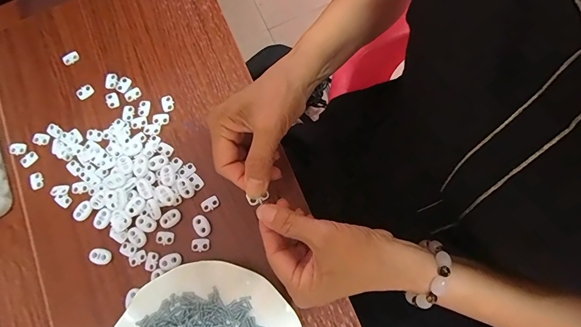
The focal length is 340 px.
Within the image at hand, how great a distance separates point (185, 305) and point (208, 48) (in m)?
0.285

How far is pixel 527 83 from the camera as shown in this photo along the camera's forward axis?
34.7 cm

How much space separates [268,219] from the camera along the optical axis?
28.0 centimetres

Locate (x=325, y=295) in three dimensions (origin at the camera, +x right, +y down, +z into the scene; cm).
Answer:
(2.7, 10.0, 26.0)

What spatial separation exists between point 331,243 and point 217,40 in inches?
11.20

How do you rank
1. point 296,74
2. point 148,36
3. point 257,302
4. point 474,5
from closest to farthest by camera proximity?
point 296,74, point 257,302, point 474,5, point 148,36

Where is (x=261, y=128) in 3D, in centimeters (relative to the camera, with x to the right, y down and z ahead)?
(-2.4, -2.8, 27.6)

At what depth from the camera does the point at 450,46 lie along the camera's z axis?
0.385 m

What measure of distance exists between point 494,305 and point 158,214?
31.4cm

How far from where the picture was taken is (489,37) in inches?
14.31

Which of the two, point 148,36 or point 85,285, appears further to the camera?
point 148,36

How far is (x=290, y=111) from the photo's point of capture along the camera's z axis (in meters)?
0.284

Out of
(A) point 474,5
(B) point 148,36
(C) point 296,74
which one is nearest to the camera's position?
(C) point 296,74

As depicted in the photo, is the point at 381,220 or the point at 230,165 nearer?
the point at 230,165

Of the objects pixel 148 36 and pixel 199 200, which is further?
pixel 148 36

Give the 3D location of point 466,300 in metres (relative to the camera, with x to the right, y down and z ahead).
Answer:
(0.131, 0.102, 0.254)

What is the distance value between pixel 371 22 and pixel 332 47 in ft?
0.213

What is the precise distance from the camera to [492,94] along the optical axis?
366 mm

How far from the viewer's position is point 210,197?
1.199 ft

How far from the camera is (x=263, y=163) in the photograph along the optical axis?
0.280m

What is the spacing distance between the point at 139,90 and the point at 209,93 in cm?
8.3

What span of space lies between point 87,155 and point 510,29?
18.59 inches

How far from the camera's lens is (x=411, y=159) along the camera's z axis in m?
0.399
